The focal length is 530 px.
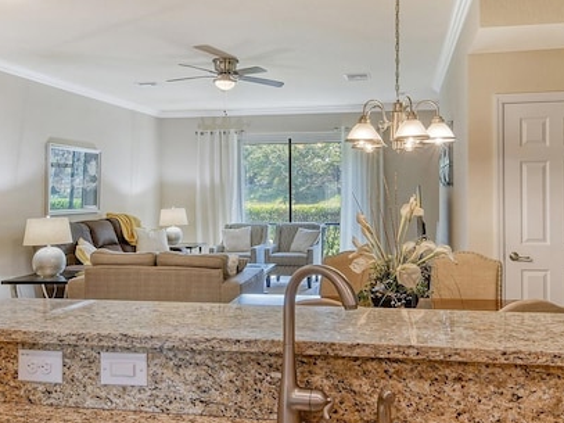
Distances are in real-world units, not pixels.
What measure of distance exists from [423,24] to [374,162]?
3688 millimetres

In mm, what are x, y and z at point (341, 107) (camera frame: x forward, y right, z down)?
(7913, 900, -1569)

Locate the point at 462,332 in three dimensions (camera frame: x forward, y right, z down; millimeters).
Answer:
(1179, 405, 271)

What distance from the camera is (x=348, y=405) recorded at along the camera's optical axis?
3.60 ft

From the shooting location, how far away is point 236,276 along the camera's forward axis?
4186 mm

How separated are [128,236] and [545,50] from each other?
525 cm

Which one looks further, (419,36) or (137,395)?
(419,36)

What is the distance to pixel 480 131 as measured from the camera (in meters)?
3.57

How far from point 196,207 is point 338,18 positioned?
4.99 meters

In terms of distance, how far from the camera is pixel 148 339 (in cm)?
116

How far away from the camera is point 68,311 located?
4.66 feet

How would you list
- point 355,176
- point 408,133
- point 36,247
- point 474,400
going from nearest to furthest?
point 474,400
point 408,133
point 36,247
point 355,176

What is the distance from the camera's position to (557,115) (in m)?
3.51

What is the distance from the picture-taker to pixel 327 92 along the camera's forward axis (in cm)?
683

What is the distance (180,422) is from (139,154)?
726 cm

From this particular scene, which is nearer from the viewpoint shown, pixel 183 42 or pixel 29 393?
pixel 29 393

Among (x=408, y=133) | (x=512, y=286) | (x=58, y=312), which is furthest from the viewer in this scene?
(x=512, y=286)

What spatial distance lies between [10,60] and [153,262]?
278 cm

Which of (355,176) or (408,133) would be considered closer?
(408,133)

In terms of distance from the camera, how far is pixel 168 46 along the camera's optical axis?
15.4ft

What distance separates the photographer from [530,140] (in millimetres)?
3536

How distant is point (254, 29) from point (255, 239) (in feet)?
13.2

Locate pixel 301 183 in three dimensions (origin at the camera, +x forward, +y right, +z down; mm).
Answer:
(8240, 306, -436)
